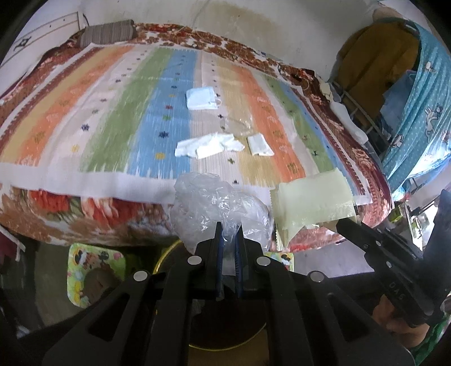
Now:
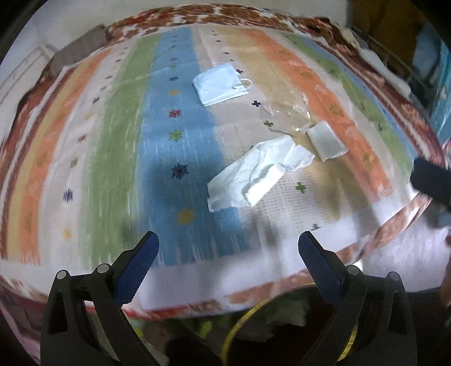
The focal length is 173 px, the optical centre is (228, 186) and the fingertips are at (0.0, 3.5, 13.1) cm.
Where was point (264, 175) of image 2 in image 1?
[209, 145]
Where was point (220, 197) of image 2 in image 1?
[182, 149]
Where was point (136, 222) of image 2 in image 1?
[129, 151]
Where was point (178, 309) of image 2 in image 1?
[135, 206]
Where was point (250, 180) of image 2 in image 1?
[201, 145]
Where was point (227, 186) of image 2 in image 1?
[188, 146]
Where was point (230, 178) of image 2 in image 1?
[190, 143]
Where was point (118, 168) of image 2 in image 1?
[126, 123]
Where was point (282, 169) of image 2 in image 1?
[221, 146]
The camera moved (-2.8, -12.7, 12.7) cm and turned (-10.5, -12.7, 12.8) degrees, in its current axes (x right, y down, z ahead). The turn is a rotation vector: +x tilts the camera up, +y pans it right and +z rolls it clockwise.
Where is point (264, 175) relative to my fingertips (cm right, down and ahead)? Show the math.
In image 1: (209, 145)
Lens distortion: small
Without the rotation = (209, 145) rotated by (10.5, 12.7, -12.8) degrees = (234, 111)
Shift in y = 111 - 175 = -64 px
Pixels from centre = 111 - 186 = -75 px
Depth = (focal length * move down - pixels from centre * move ahead) / shift = (173 * (-12.7) - (-75) * 12.7) / (-64) = (-2197.1 - (-952.5)) / (-64) = -1244.6 / (-64) = 19.4 cm
Right of the camera = (x - centre x) * depth / focal length = (264 - 228) * 19.4 / 173 = 4.0 cm
Down from the camera = (y - centre y) * depth / focal length = (175 - 186) * 19.4 / 173 = -1.2 cm
Offset = (right, down, depth) - fingertips = (4.0, -1.2, 19.4) - (0.0, 3.5, 13.1) = (4.0, -4.7, 6.3) cm
Between the fingers? no
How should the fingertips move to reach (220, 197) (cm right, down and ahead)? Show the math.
In image 1: (182, 149)
Lens distortion: small
Without the rotation = (182, 149) rotated by (10.5, 12.7, -12.8) degrees = (209, 124)
Shift in y = 124 - 197 = -73 px
Pixels from centre = 124 - 186 = -62 px
Depth = (focal length * move down - pixels from centre * move ahead) / shift = (173 * (-12.7) - (-62) * 12.7) / (-73) = (-2197.1 - (-787.4)) / (-73) = -1409.7 / (-73) = 19.3 cm
Right of the camera = (x - centre x) * depth / focal length = (220 - 228) * 19.3 / 173 = -0.9 cm
Down from the camera = (y - centre y) * depth / focal length = (197 - 186) * 19.3 / 173 = 1.2 cm
Offset = (right, down, depth) - fingertips = (-0.9, 1.2, 19.3) - (0.0, 3.5, 13.1) = (-0.9, -2.3, 6.2) cm
Between the fingers? no
